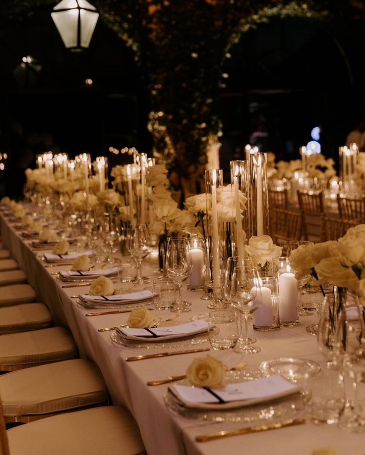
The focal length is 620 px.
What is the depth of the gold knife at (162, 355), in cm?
182.6
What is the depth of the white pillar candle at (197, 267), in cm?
269.7
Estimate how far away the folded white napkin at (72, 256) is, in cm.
360.4
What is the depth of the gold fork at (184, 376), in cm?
162.5
